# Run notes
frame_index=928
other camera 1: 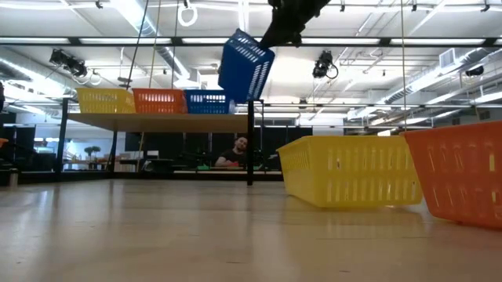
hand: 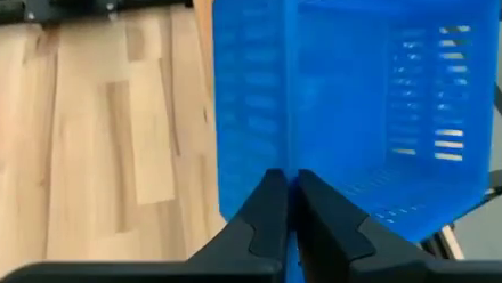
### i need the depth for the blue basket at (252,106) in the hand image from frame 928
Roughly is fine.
approx. 13 centimeters

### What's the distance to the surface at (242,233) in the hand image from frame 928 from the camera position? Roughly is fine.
approx. 7 centimeters

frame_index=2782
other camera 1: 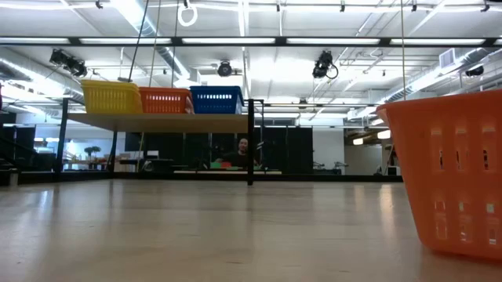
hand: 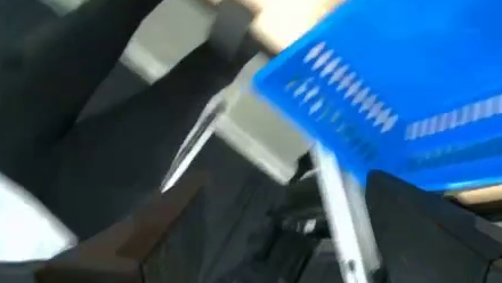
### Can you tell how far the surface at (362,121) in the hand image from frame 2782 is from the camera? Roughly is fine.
approx. 24 centimeters

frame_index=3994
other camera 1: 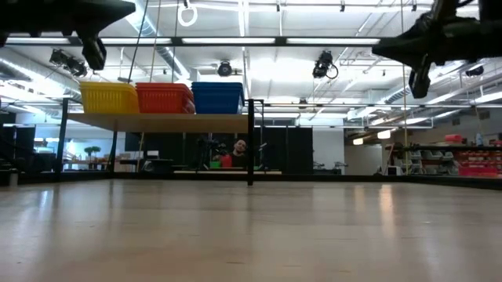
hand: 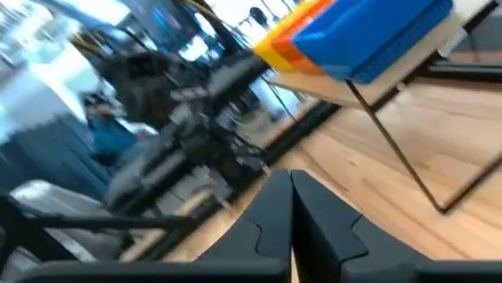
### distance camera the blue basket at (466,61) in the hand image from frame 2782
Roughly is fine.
approx. 19 centimeters

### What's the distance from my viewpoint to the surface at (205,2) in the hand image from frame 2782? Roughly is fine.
approx. 27 centimeters

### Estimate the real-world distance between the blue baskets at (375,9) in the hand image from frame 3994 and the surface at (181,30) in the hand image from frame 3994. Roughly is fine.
approx. 89 centimeters

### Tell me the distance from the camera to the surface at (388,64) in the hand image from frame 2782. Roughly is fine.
approx. 22 centimeters

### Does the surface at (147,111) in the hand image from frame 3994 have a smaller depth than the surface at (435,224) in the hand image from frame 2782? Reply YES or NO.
NO

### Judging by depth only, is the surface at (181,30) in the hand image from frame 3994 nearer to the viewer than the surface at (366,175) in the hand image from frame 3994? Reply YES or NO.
NO

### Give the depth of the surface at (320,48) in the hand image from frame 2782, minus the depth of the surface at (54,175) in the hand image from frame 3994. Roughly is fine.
-385 centimeters

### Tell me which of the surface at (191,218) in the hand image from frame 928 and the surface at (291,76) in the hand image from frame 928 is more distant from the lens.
the surface at (191,218) in the hand image from frame 928

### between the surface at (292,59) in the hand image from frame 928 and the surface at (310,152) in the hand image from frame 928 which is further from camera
the surface at (310,152) in the hand image from frame 928

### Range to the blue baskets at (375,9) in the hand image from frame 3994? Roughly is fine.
approx. 35 centimeters

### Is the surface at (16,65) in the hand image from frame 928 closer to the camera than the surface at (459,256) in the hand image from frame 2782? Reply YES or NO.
NO

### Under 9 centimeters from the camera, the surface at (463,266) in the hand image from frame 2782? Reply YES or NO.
YES

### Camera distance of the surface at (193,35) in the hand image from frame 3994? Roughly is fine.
approx. 113 centimeters

